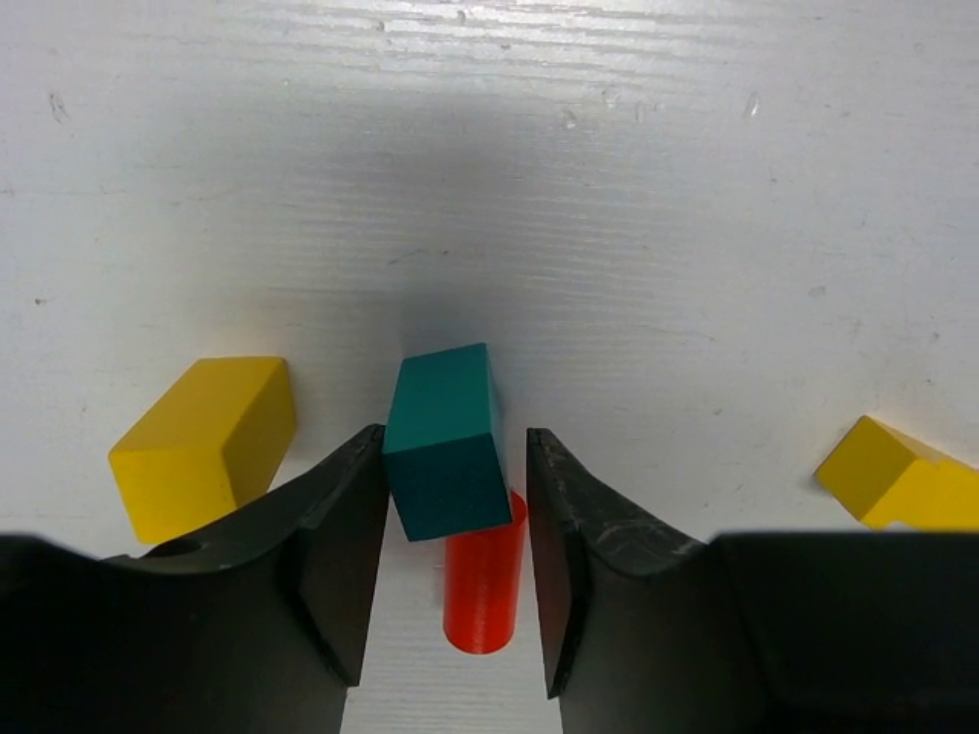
1. Which gripper side, left or right, should face away from the yellow block at 205,450 for a sideways push, as the camera sees it?
[1] right [2] left
1
2. Going left to right through the image, is the teal block at 444,436 the first of the yellow block at 205,450 and the teal block at 444,436 you would count?
[1] yes [2] no
2
